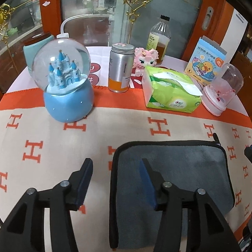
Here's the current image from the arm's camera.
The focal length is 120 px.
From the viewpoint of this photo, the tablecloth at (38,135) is 7.6 in away.
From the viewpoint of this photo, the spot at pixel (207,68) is 13.7 in away.
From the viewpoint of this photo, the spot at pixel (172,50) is 20.4 in away.
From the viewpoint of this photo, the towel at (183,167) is 8.0 in away.
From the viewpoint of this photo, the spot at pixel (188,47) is 18.3 in away.
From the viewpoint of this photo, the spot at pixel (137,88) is 12.0 in away.
